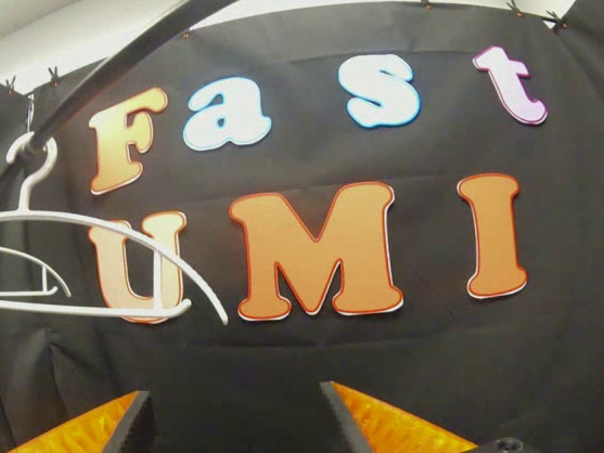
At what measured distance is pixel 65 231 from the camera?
89.7cm

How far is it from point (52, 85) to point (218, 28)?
0.67m

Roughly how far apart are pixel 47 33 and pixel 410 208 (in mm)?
2372

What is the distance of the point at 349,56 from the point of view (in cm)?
84.4

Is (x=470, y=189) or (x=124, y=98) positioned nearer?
(x=470, y=189)

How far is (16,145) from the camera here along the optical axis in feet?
0.86

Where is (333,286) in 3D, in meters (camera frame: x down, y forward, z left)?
(0.152, 0.778, -0.074)

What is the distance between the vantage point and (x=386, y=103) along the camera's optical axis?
2.634ft

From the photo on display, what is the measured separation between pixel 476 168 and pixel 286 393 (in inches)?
29.76

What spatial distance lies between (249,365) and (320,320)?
0.708 ft

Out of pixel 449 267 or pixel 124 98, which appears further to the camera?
pixel 124 98

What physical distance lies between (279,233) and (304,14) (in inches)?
30.54

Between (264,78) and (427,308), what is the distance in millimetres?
770

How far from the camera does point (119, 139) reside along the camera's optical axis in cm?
91.1

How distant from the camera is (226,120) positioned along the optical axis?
861 millimetres

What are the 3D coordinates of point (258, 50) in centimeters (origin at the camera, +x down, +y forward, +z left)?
(-58.3, 89.0, 9.7)

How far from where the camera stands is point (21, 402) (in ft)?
2.17

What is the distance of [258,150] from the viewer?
2.751 ft

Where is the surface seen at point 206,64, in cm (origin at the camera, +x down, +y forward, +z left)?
(-55.5, 90.8, 25.6)

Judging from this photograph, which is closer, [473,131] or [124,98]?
[473,131]

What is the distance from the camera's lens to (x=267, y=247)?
31.67 inches
